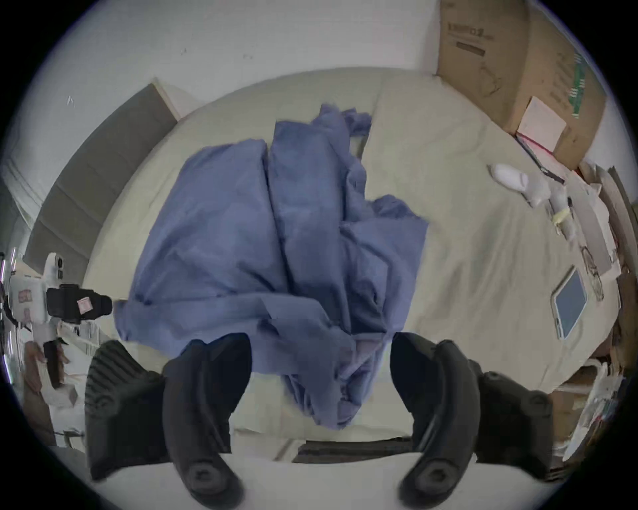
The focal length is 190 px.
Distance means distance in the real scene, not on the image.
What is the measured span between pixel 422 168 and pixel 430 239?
0.122m

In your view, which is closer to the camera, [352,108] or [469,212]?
[469,212]

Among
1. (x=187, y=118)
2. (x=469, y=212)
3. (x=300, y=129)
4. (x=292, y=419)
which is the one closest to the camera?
(x=292, y=419)

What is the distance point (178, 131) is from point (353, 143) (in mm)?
880

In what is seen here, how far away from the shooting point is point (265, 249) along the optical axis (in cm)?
22.7

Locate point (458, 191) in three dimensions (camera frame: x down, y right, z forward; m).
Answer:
(-0.089, 0.195, 0.207)

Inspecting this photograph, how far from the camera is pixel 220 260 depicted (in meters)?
0.235

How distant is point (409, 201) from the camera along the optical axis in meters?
0.211

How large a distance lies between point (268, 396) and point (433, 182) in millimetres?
331

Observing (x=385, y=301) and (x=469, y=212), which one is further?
(x=469, y=212)

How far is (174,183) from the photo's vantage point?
1.124ft

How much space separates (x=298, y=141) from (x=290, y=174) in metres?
0.073

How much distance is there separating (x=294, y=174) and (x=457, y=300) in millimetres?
263

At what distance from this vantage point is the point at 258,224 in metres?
0.245

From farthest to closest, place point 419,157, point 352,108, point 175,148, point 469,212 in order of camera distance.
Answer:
point 175,148 → point 352,108 → point 419,157 → point 469,212

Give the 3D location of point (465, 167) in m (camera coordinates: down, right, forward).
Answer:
(-0.142, 0.238, 0.224)

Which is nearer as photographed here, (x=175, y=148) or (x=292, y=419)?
(x=292, y=419)

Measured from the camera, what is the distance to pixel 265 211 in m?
0.251

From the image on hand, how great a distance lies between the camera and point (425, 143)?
25.5cm

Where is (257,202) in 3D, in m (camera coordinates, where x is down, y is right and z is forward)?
(-0.077, -0.091, 0.260)

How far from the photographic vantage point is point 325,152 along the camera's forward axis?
0.863 feet

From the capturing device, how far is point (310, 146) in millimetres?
270

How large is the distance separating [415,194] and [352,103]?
1.046ft
